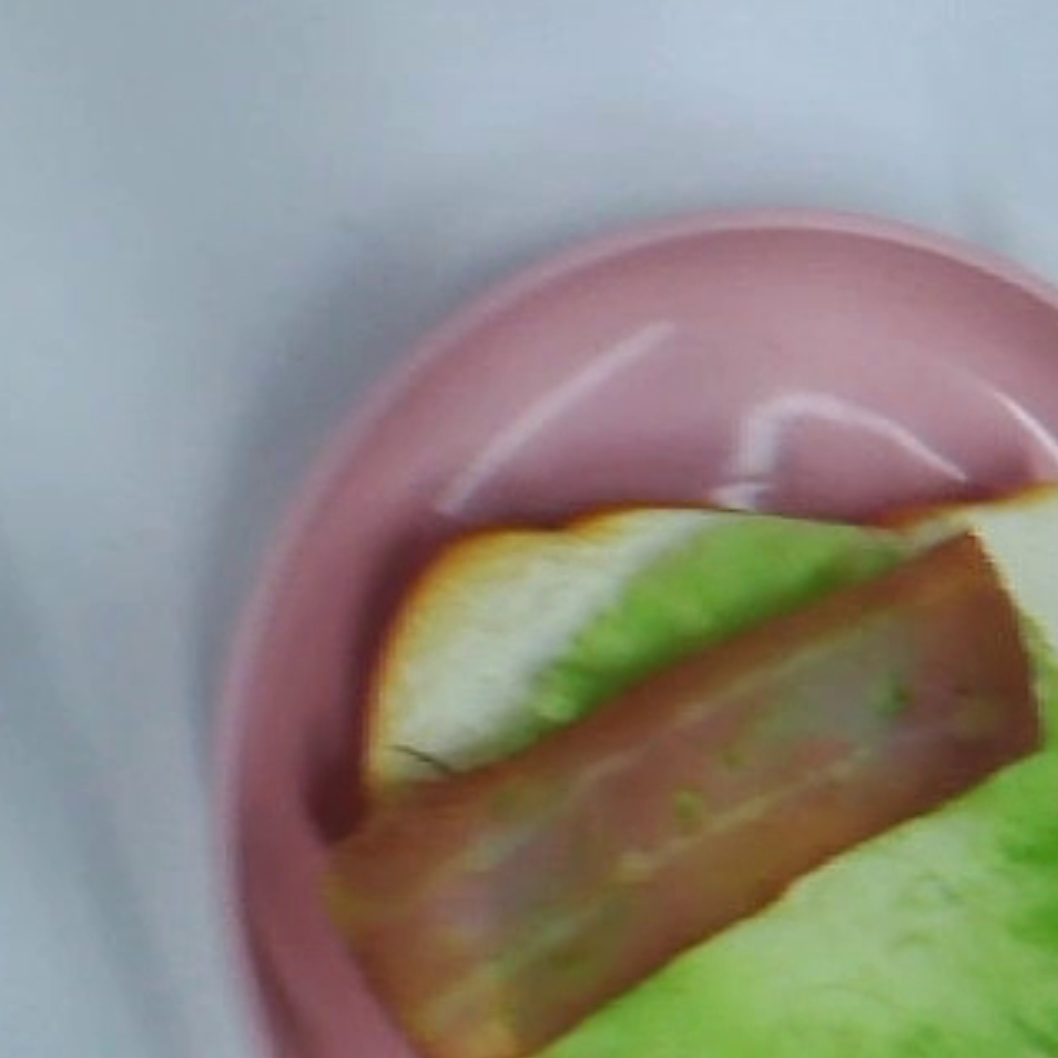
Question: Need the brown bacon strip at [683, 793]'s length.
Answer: Approximately 0.123 metres

